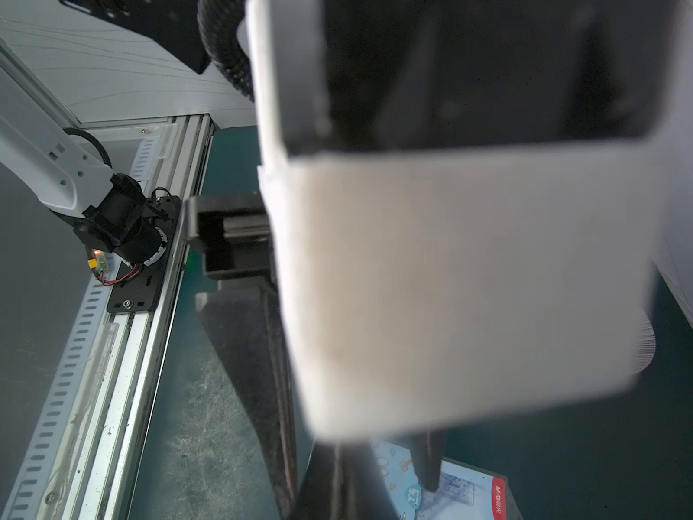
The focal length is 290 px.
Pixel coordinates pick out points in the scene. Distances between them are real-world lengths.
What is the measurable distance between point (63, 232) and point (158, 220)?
17.8 cm

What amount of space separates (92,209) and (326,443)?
15.51 inches

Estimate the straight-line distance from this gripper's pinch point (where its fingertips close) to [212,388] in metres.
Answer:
0.358

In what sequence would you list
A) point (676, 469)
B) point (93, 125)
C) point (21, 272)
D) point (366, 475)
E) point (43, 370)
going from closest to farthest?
point (366, 475) < point (676, 469) < point (43, 370) < point (21, 272) < point (93, 125)

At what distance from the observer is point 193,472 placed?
1.136 feet

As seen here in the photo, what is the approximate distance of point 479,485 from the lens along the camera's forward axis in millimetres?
336

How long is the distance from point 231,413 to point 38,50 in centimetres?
67.7

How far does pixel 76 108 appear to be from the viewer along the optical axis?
1.929ft

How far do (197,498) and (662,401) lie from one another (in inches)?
22.57

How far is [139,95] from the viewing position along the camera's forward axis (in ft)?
1.877

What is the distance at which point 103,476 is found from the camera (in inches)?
13.43

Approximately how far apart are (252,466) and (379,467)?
0.150m

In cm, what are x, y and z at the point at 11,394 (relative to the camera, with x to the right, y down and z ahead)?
(-45.2, 16.9, 38.3)

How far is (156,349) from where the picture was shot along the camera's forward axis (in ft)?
1.338

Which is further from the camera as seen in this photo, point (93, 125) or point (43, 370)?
point (93, 125)

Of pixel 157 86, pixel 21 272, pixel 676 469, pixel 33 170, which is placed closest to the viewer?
pixel 33 170

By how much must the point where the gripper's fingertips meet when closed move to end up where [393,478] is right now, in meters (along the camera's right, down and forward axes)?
(0.055, 0.182, 0.241)

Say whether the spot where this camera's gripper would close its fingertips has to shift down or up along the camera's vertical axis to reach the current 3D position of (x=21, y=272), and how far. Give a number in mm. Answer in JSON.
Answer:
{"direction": "up", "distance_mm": 30}

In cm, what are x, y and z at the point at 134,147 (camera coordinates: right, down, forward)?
(-44.1, -21.8, 58.7)

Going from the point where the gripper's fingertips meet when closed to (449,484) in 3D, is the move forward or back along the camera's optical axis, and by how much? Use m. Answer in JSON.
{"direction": "forward", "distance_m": 0.241}

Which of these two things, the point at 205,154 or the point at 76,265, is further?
the point at 205,154

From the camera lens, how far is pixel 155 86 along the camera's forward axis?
0.558 m

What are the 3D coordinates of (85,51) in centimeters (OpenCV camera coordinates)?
(-46.9, -34.8, 50.0)

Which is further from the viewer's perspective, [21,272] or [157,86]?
[157,86]

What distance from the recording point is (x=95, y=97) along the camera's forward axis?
570 millimetres

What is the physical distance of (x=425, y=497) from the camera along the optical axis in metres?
0.330

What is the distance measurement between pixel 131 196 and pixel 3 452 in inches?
13.16
